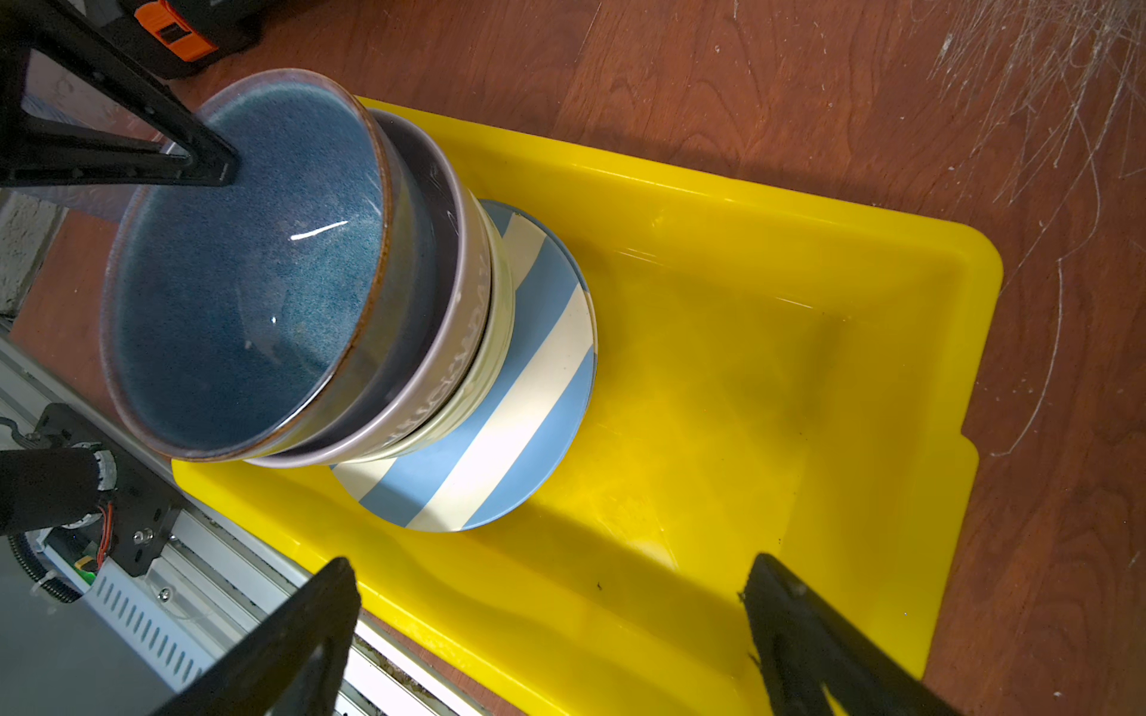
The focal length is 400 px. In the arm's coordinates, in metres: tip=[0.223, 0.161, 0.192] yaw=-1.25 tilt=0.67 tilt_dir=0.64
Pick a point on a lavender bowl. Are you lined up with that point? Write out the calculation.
Lavender bowl: at (455, 311)
Where the gripper would land if lowered vertically: (610, 476)
Error right in the image: about -0.045 m
Error up in the image: about 0.073 m
Image right, in the arm's axes = (cos(yaw), sin(yaw)) = (cos(-1.25), sin(-1.25)) = (0.315, -0.949)
Image up, in the arm's axes = (-sin(yaw), cos(yaw)) = (0.949, 0.315)
Move = error right * image right + error up * image up = -0.045 * (0.315, -0.949) + 0.073 * (0.949, 0.315) = (0.055, 0.066) m
Target = tip + move = (0.223, 0.161) + (0.055, 0.066) = (0.278, 0.227) m
Distance to move = sqrt(0.055^2 + 0.066^2) = 0.086 m
Lined up (within 0.02 m)? 0.086 >= 0.02, so no
